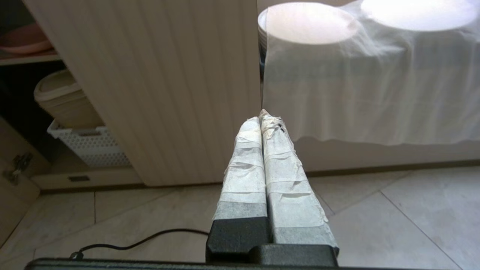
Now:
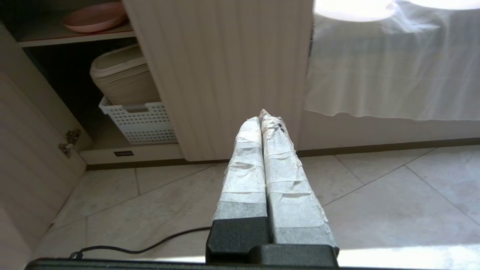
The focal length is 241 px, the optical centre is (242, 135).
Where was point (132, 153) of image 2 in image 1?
[87, 178]
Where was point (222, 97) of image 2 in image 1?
[172, 123]
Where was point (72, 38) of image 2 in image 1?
[5, 60]
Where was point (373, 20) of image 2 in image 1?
[330, 41]
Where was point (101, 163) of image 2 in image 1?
[58, 187]
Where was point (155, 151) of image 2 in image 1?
[112, 175]
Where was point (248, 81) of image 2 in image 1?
[198, 107]
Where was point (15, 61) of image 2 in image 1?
out of view
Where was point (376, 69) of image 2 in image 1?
[338, 94]
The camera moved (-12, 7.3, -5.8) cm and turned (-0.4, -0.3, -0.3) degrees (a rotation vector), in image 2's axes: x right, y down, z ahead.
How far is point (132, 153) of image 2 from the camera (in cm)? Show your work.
In image 1: (87, 178)
Lens distortion: small
Corrected for the turn = (87, 178) rotated by (0.4, 0.3, 0.3) degrees = (89, 175)
Parallax in x = 89 − 132 = -43 px
Pixels from centre = 89 − 242 = -153 px
Depth = (focal length × move right − pixels from centre × move ahead) ÷ parallax = (241 × (-12) − (-153) × (-5.8)) ÷ (-43) = (-2892 − 887.4) ÷ (-43) = -3779.4 ÷ (-43) = 87.9 cm
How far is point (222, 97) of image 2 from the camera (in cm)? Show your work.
In image 1: (172, 123)
Lens distortion: small
Corrected for the turn = (172, 123) rotated by (0.4, 0.3, 0.3) degrees = (173, 121)
Parallax in x = 173 − 222 = -49 px
Pixels from centre = 173 − 242 = -69 px
Depth = (focal length × move right − pixels from centre × move ahead) ÷ parallax = (241 × (-12) − (-69) × (-5.8)) ÷ (-49) = (-2892 − 400.2) ÷ (-49) = -3292.2 ÷ (-49) = 67.2 cm
